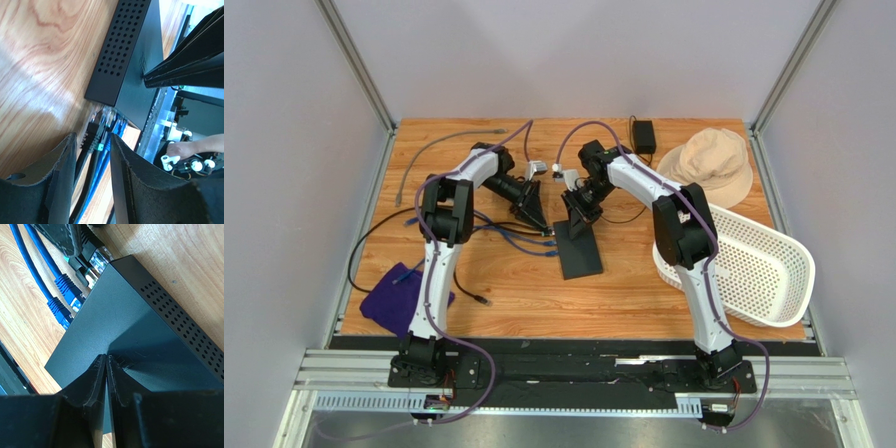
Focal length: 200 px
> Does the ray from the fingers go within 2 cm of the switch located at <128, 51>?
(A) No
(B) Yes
A
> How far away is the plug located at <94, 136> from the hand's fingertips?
0.4 cm
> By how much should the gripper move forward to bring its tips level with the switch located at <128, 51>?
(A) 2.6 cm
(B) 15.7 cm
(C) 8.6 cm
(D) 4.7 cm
D
